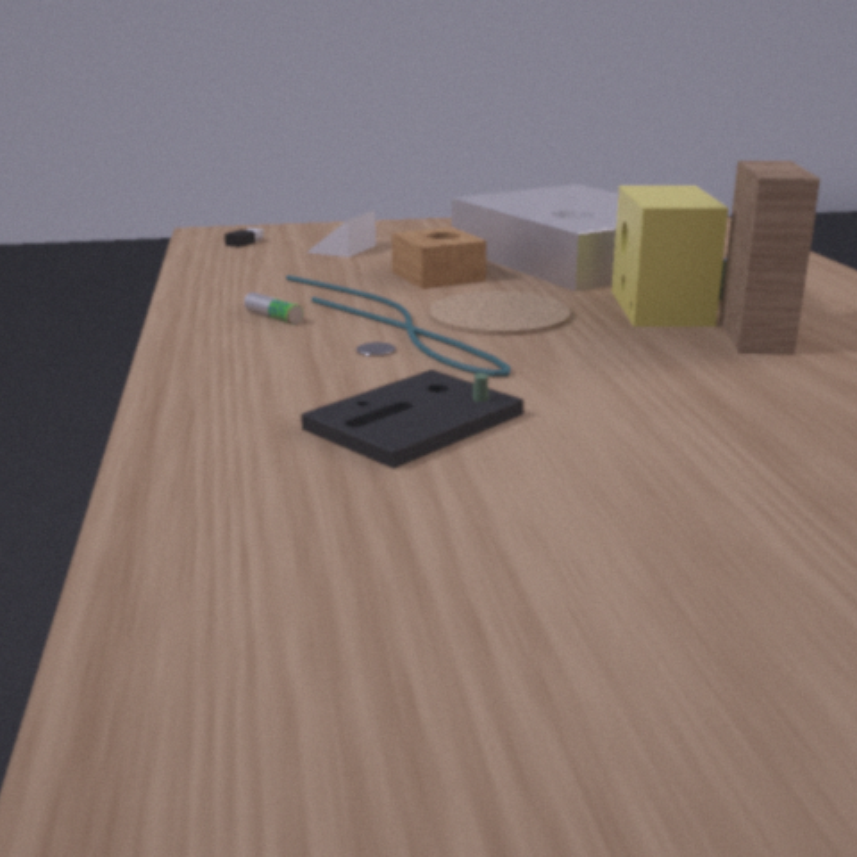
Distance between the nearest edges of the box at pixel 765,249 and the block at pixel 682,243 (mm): 5mm
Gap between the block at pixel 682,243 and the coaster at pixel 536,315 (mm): 41mm
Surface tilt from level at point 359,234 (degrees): 90 deg
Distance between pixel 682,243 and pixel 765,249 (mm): 70mm
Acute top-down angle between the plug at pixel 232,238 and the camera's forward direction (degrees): 33 deg
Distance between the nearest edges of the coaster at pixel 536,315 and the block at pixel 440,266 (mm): 39mm
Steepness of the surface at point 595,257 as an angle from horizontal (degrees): 90 deg
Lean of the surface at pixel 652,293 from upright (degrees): 0 deg
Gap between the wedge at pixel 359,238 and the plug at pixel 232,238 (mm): 62mm
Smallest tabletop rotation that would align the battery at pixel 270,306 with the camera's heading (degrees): 47 deg
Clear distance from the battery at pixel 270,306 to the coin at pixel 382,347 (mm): 71mm
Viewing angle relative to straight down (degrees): 67 deg
